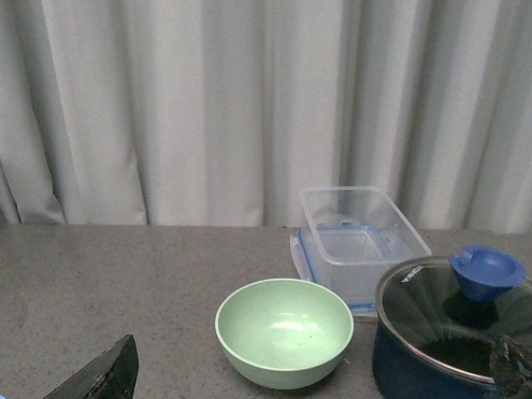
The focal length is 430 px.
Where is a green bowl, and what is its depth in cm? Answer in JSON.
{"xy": [284, 329], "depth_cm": 47.8}
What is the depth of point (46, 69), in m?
0.60
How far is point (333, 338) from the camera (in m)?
0.44
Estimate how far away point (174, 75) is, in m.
0.59
